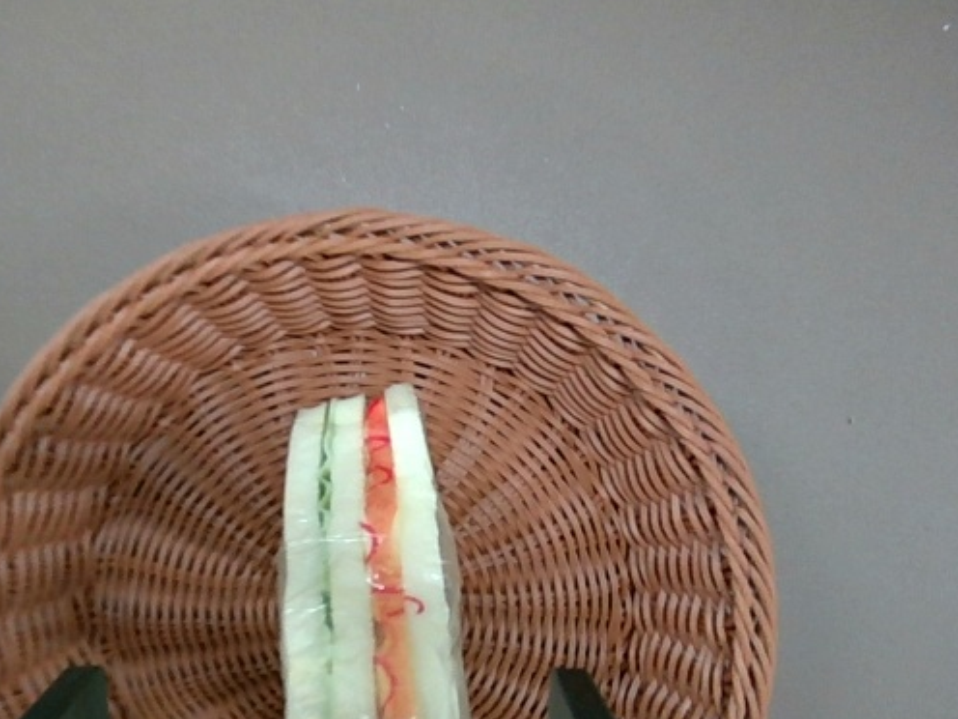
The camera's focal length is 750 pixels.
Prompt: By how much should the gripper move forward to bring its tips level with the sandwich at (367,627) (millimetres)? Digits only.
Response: 49

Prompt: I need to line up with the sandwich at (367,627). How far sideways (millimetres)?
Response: right 6

